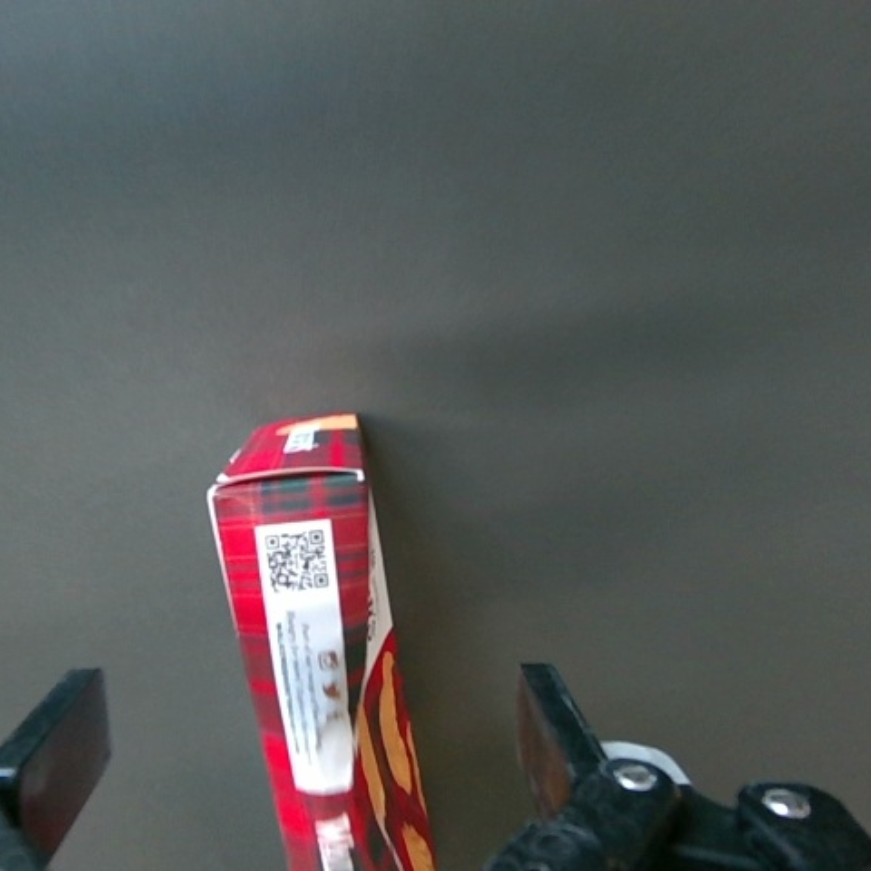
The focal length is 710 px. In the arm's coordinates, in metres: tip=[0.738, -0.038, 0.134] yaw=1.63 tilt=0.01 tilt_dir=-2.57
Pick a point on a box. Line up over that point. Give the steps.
Box: pixel (314, 654)
Where the gripper would land: (313, 626)
Gap right in the picture ≈ 0.001 m
Gap up in the picture ≈ -0.008 m
Picture right, in the arm's axes = (cos(yaw), sin(yaw)) = (cos(1.63), sin(1.63)) = (-0.059, 0.998)
Picture up, in the arm's axes = (-sin(yaw), cos(yaw)) = (-0.998, -0.059)
Move = gap right × picture right + gap up × picture up = 0.001 × (-0.059, 0.998) + (-0.008) × (-0.998, -0.059) = (0.008, 0.001) m
New position = tip + move = (0.738, -0.038) + (0.008, 0.001) = (0.746, -0.037) m
Distance to move = √(0.008² + 0.001²) = 0.008 m
Lined up before the move (within 0.02 m)? 0.008 < 0.02, so yes
